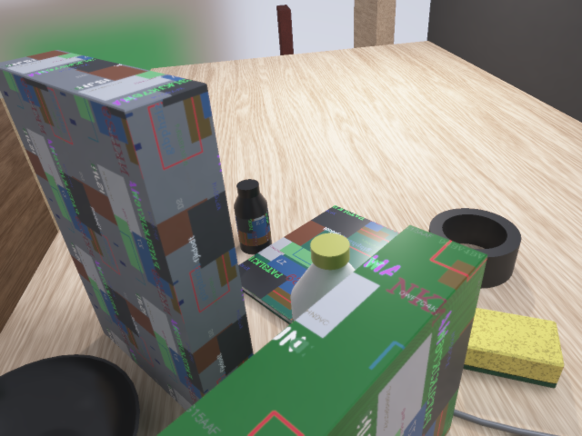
What's the distance to point 8,177 from the camera position?
A: 166.5 cm B: 109.2 cm C: 71.7 cm D: 253.9 cm
A
How much distance separates the camera from the box at 138,210?
A: 51.8 cm B: 28.0 cm C: 15.2 cm D: 8.2 cm
B
Depth estimate for the sponge at 515,348, please.
A: 137.0 cm B: 75.8 cm C: 42.0 cm
C
Depth of the bottle at 252,217 from the viewer?
A: 182.4 cm B: 33.7 cm C: 103.9 cm D: 59.2 cm
D
point 408,399 vs point 382,15, which is further away
A: point 382,15 B: point 408,399
A
For point 293,254 and point 320,84, which is farther from the camera?
A: point 293,254 B: point 320,84
B
